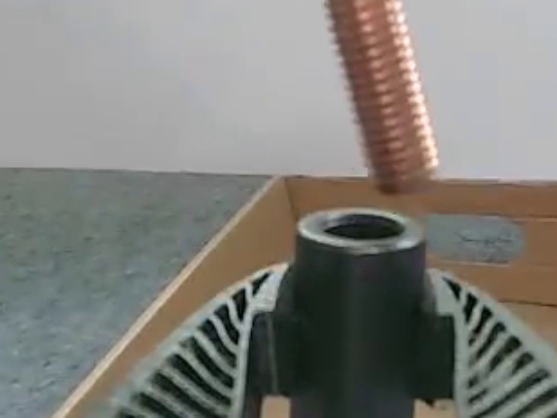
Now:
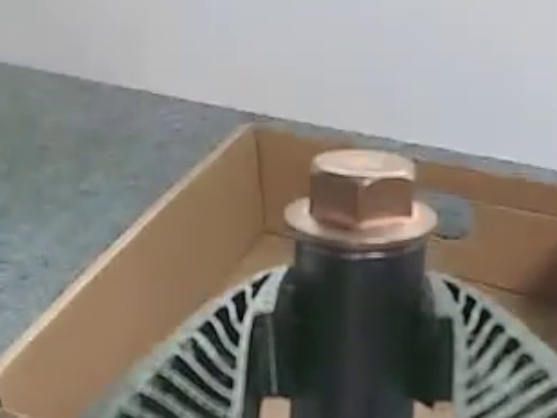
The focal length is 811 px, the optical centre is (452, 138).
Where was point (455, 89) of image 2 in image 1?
[487, 116]
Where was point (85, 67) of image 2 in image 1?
[125, 159]
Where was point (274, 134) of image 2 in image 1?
[307, 179]
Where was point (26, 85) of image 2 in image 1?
[69, 185]
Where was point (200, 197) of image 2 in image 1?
[235, 251]
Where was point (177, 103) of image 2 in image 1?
[216, 178]
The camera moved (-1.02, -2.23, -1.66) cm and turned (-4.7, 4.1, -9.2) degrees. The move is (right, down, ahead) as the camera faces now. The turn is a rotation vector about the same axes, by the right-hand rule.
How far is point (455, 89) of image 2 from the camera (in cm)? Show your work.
In image 1: (487, 116)
Lens distortion: small
With the camera's turn undone = (487, 116) rotated by (4.7, -4.1, 9.2) degrees = (438, 51)
Disparity in y = 51 - 89 = -38 px
Pixels from centre = 51 - 138 = -87 px
Depth = (focal length · move down - pixels from centre · move ahead) / disparity = (811 · (-2.23) - (-87) · (-1.66)) / (-38) = (-1808.53 - 144.42) / (-38) = -1952.95 / (-38) = 51.4 cm
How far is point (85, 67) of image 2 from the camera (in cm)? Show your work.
In image 1: (125, 159)
Lens distortion: small
With the camera's turn undone = (125, 159) rotated by (4.7, -4.1, 9.2) degrees = (60, 33)
Disparity in y = 33 - 67 = -34 px
Pixels from centre = 33 - 138 = -105 px
Depth = (focal length · move down - pixels from centre · move ahead) / disparity = (811 · (-2.23) - (-105) · (-1.66)) / (-34) = (-1808.53 - 174.3) / (-34) = -1982.83 / (-34) = 58.3 cm
